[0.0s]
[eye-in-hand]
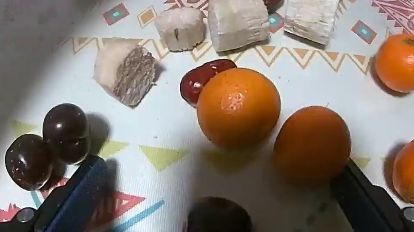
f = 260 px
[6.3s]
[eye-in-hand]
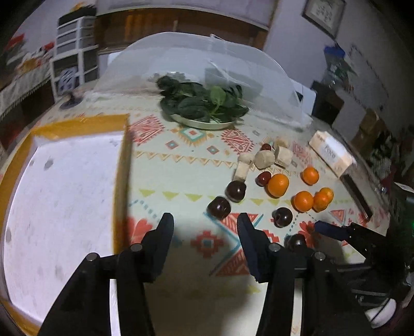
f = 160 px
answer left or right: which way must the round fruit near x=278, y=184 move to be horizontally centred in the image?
left

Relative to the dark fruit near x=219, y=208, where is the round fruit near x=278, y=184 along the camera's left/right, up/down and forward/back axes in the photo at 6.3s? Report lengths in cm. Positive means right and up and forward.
[8.7, 2.3, 3.5]

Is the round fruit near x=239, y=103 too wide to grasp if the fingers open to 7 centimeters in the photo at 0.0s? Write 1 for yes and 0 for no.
0

